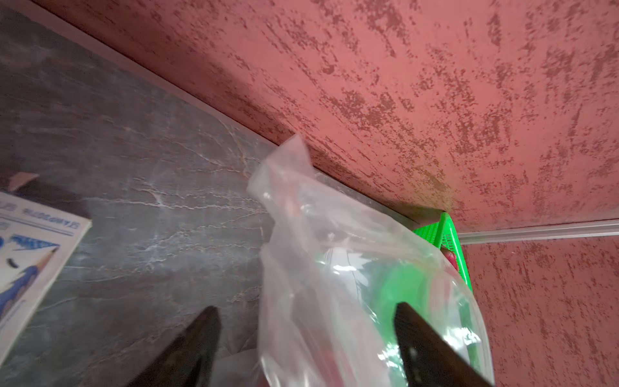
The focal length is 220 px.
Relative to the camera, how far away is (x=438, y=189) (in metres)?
0.413

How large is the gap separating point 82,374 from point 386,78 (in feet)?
0.961

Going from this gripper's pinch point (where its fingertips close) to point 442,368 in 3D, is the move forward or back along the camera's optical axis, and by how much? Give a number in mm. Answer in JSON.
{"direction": "back", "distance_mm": 32}

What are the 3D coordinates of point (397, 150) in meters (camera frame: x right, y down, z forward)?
(0.125, -0.054, 0.303)

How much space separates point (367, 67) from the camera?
0.189 metres

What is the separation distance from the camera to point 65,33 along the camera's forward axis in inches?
6.08

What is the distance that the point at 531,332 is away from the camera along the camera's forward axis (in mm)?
623

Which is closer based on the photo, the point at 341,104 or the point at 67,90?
the point at 67,90

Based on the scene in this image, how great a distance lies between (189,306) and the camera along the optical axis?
0.175 m

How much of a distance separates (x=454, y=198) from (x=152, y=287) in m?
0.510

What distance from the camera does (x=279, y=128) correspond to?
276 mm

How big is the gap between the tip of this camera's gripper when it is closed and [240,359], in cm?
14.9

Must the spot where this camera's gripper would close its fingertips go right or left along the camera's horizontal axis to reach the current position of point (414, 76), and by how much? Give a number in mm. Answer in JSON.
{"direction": "right", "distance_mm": 96}

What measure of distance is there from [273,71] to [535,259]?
0.905 metres

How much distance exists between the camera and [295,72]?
198 mm

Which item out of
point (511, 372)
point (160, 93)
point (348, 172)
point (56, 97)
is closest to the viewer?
point (56, 97)

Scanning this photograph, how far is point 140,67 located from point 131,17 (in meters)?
0.034

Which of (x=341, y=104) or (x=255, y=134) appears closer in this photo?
(x=341, y=104)

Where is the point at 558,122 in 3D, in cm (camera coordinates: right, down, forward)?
(26.8, -7.0, 23.1)

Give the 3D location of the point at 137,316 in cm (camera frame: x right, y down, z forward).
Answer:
(-11.8, 8.1, 15.1)

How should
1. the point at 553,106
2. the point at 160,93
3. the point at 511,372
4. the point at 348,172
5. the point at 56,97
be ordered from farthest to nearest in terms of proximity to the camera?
the point at 511,372 > the point at 348,172 > the point at 553,106 > the point at 160,93 > the point at 56,97

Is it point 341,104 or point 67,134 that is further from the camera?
point 341,104

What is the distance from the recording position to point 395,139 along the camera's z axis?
27.9 cm

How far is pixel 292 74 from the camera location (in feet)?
0.658

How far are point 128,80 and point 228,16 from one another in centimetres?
9.4

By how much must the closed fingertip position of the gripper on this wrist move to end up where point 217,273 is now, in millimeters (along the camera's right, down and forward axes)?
(-82, 18, 101)

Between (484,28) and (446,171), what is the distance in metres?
0.226
